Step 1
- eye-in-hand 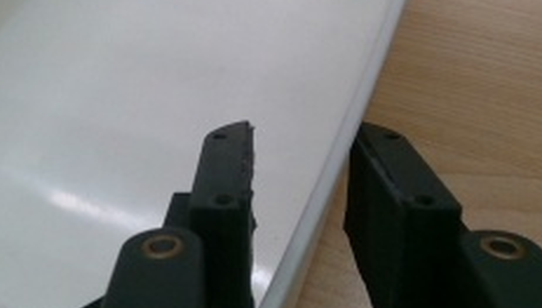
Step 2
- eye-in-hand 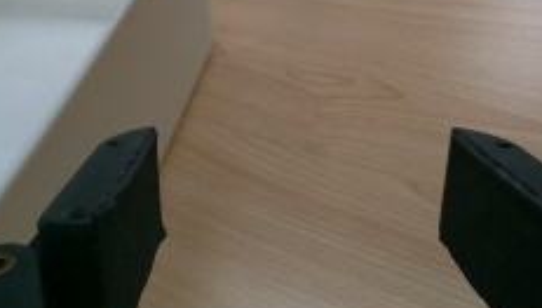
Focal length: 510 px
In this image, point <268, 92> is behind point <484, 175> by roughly 174 millimetres.
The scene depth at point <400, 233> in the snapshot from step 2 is 206 millimetres.
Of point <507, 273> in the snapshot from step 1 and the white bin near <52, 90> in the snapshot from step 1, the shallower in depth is point <507, 273> in the snapshot from step 1.
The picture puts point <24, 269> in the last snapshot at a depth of 65 millimetres.
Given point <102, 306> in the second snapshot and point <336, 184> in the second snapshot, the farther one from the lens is point <336, 184> in the second snapshot.
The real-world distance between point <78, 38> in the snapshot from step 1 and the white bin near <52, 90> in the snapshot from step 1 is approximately 33 millimetres.
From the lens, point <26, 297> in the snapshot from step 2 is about 61 millimetres away.
